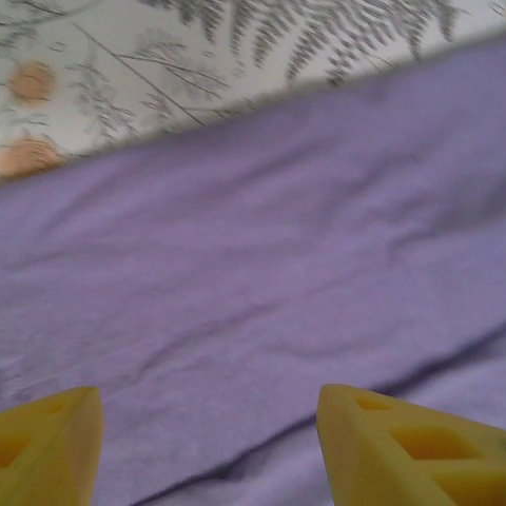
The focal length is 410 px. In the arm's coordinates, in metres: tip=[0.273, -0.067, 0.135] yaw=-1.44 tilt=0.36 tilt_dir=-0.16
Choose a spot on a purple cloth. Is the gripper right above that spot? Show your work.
Purple cloth: at (207, 274)
Going straight down, the gripper lands at: (183, 295)
Offset right in the image ≈ 0.012 m
Offset up in the image ≈ 0.010 m
Image right, in the arm's axes = (cos(yaw), sin(yaw)) = (cos(-1.44), sin(-1.44)) = (0.130, -0.991)
Image up, in the arm's axes = (-sin(yaw), cos(yaw)) = (0.991, 0.130)
Move = offset right · image right + offset up · image up = 0.012 · (0.130, -0.991) + 0.010 · (0.991, 0.130) = (0.011, -0.011) m
New position = tip + move = (0.273, -0.067) + (0.011, -0.011) = (0.284, -0.078) m
Distance to move = √(0.011² + (-0.011)²) = 0.016 m
Lined up (within 0.02 m)? 0.016 < 0.02, so yes
